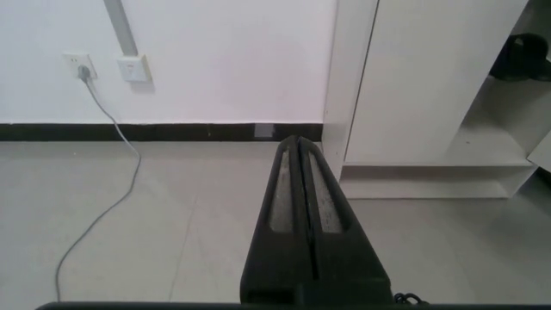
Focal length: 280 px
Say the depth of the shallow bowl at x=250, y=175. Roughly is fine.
Shallow bowl not found
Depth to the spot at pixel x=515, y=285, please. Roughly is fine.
64 cm
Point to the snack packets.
Not in the image
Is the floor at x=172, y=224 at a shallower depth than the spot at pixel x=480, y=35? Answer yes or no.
No
